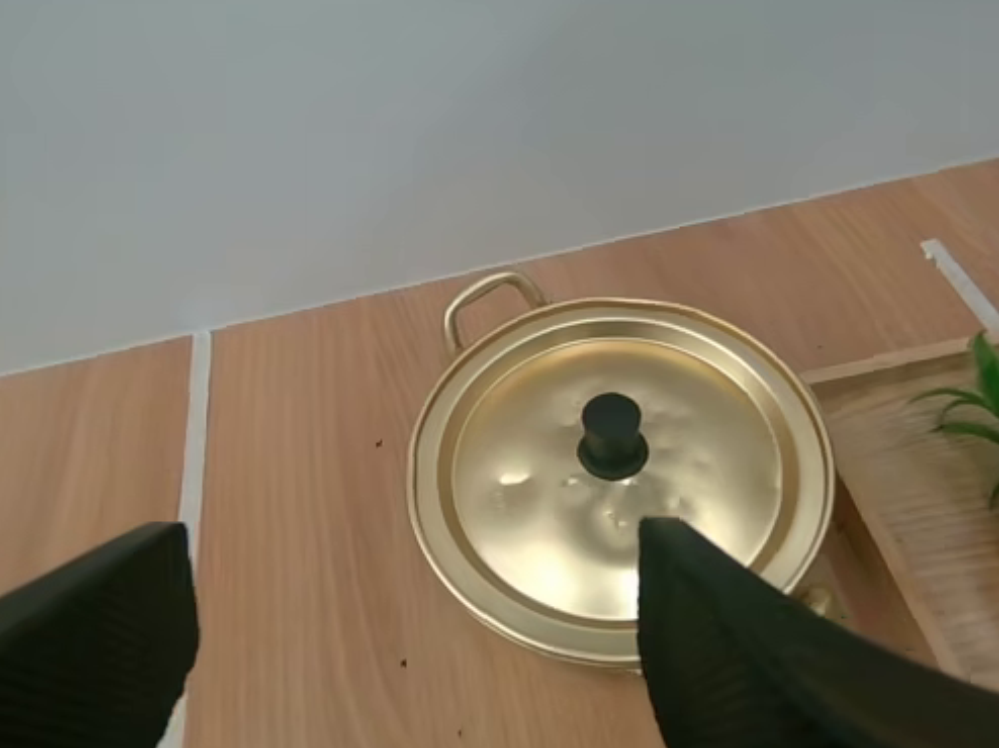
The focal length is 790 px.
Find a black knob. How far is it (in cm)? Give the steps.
Location: (613, 435)
Edges: (612, 393), (612, 480)
Size in the image = 480 − 393 = 87 px
Physical size ≈ 3.4 cm
Depth = focal length × physical size / size in the image = 790 × 3.4 / 87 = 30.9 cm
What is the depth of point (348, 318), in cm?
49.6
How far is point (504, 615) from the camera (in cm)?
28.5
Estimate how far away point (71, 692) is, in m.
0.09
